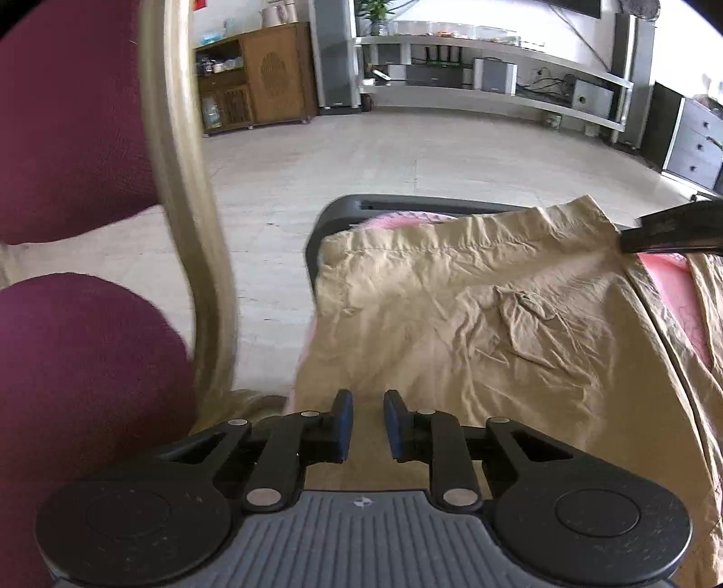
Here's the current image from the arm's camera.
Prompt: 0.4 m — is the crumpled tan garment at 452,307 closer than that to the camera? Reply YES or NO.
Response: YES

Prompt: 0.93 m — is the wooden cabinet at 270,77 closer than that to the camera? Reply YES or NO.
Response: NO

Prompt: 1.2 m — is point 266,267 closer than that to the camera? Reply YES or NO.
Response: YES

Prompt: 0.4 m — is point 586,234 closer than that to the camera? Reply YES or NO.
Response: YES

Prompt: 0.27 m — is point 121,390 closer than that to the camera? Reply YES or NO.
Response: YES

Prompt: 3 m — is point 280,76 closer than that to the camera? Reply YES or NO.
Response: YES

